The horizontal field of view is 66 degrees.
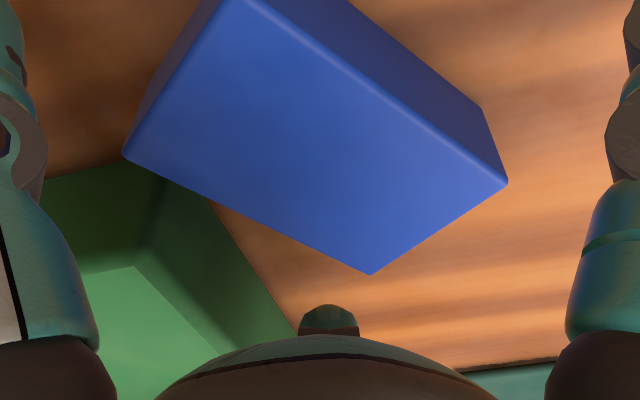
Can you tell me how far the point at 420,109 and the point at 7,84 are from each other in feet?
0.27

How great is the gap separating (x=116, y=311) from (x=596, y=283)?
212 mm

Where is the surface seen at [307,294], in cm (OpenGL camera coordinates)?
(-0.6, -4.4, -23.0)

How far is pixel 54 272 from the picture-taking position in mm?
65

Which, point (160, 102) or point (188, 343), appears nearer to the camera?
point (160, 102)

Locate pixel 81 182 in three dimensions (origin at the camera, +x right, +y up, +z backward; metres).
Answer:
(-0.078, 0.006, -0.161)

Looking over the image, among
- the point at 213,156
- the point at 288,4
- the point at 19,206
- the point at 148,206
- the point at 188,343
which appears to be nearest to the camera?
the point at 19,206

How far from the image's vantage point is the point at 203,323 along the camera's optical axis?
160 millimetres

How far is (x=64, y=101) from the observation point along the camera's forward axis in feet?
0.49

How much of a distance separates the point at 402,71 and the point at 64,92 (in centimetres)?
10.0

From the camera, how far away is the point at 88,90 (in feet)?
0.48

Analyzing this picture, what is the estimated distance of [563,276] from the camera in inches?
8.65

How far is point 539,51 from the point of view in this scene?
0.454ft

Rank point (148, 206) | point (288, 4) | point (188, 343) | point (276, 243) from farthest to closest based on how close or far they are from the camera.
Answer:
1. point (188, 343)
2. point (276, 243)
3. point (148, 206)
4. point (288, 4)

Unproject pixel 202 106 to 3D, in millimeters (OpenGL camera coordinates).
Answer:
(-26, 21, -110)

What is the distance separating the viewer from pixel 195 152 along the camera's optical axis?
0.12 metres

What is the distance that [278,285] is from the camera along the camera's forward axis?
22.4 centimetres

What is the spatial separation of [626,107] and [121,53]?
4.86 inches

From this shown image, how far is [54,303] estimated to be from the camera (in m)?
0.06

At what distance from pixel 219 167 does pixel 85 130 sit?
0.204 ft

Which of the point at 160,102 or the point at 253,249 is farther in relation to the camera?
the point at 253,249

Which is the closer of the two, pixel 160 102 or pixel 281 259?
pixel 160 102

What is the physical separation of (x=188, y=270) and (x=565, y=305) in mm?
182
